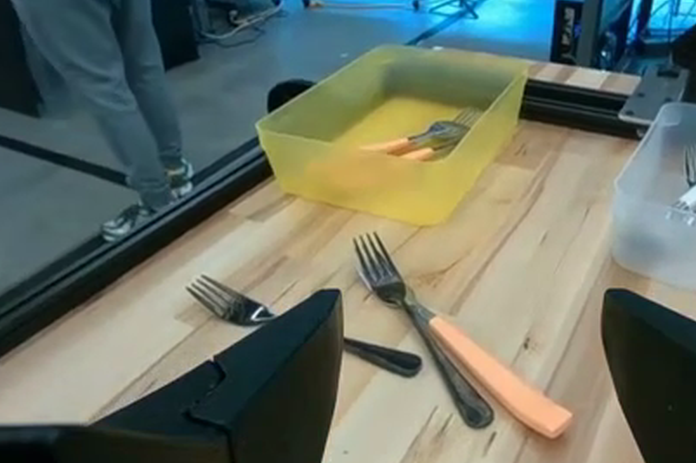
Q: After turning the image 90 degrees clockwise, is the dark fork at pixel (228, 304) above or below the grey fork at pixel (377, 269)?
A: above
Q: Measuring how far the dark fork at pixel (228, 304) is from the grey fork at pixel (377, 269), with the tape's end hooked on the dark fork at pixel (228, 304), which way does the tape run across the photo: left or right?
A: right
